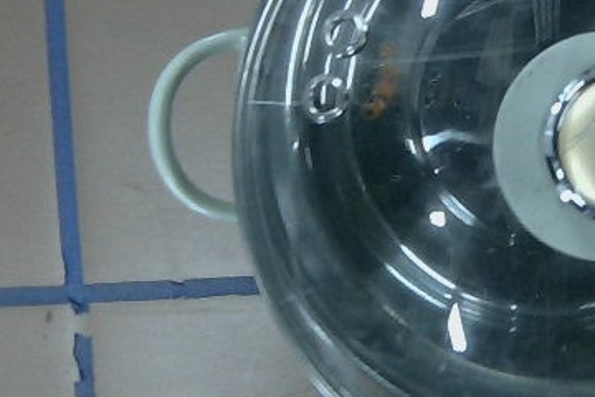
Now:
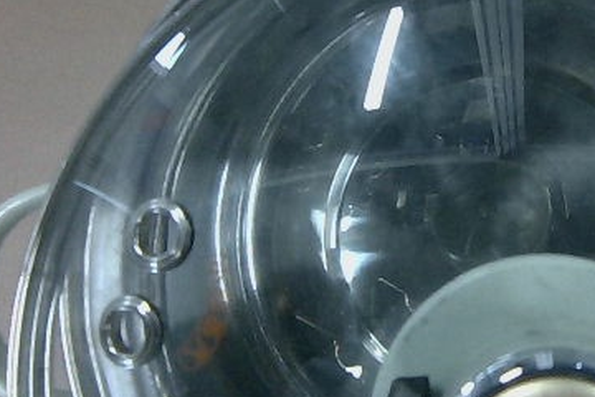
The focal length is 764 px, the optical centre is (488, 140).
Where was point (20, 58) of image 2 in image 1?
out of view
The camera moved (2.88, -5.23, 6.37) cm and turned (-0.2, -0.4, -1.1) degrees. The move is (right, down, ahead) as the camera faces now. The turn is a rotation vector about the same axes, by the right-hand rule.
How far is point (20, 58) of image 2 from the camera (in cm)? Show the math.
In image 1: out of view, so can't triangulate
Depth ≈ 32.5 cm
